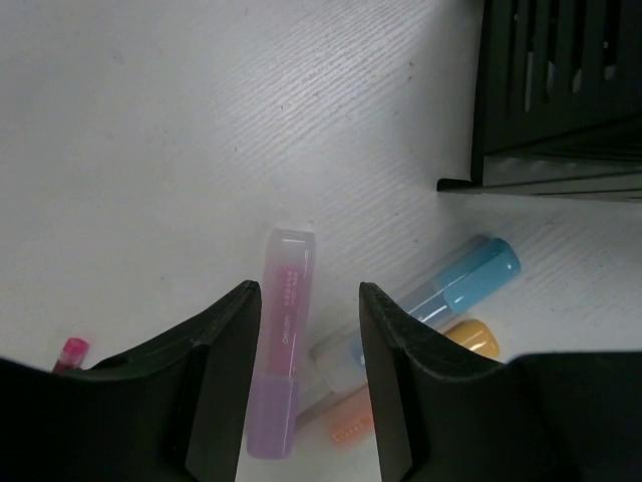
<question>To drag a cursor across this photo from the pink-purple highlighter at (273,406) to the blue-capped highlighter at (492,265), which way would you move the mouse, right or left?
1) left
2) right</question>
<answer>2</answer>
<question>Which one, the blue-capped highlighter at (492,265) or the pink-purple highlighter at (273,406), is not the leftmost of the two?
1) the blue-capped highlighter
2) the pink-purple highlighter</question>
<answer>1</answer>
